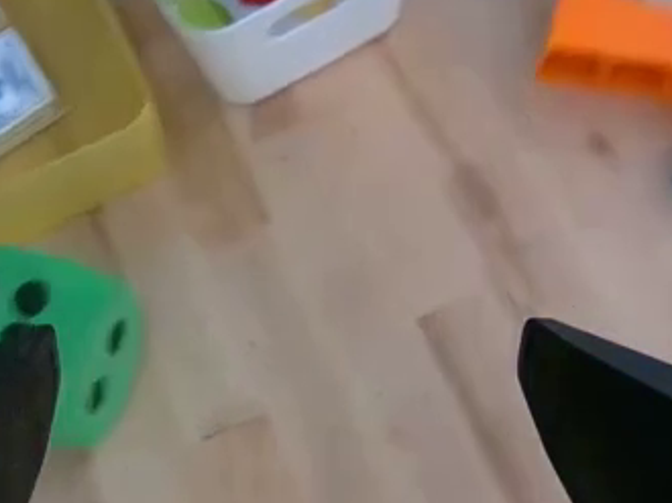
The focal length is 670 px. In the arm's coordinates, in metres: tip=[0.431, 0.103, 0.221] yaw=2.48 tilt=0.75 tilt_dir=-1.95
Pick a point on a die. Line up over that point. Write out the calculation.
Die: pixel (76, 308)
Spot straight below the gripper: (383, 444)
Error right in the image ≈ -0.122 m
Error up in the image ≈ 0.053 m
Image right, in the arm's axes = (cos(yaw), sin(yaw)) = (cos(2.48), sin(2.48)) = (-0.789, 0.614)
Image up, in the arm's axes = (-sin(yaw), cos(yaw)) = (-0.614, -0.789)
Move = error right · image right + error up · image up = -0.122 · (-0.789, 0.614) + 0.053 · (-0.614, -0.789) = (0.064, -0.117) m
Target = tip + move = (0.431, 0.103) + (0.064, -0.117) = (0.495, -0.014) m
Distance to move = √(0.064² + (-0.117)²) = 0.133 m
Already lined up (within 0.02 m)? 0.133 ≥ 0.02, so no
